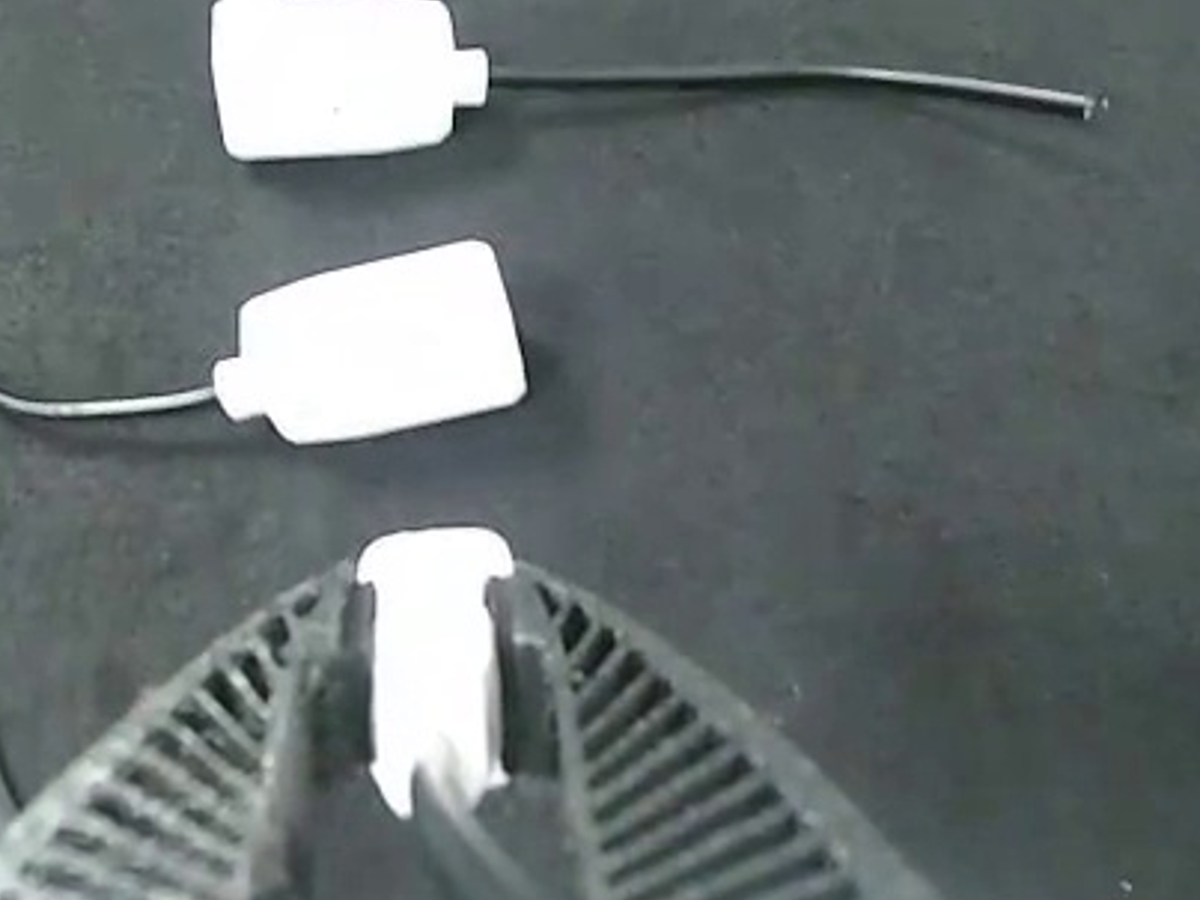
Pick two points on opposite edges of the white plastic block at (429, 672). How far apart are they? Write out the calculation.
Real span ≈ 1.2 cm
Opposite edges: (370, 676), (498, 668)
Apparent span = √((498 - 370)² + (676 - 668)²) = 128 px
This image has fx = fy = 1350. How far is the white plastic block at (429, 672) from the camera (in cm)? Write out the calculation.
Depth = focal length × real span / apparent span = 1350 × 1.2 / 128 = 12.7 cm
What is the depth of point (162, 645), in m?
0.240
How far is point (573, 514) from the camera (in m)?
0.245
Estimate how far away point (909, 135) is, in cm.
27.5
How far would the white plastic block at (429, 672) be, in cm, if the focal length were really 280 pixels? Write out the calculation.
Depth = focal length × real span / apparent span = 280 × 1.2 / 128 = 2.6 cm
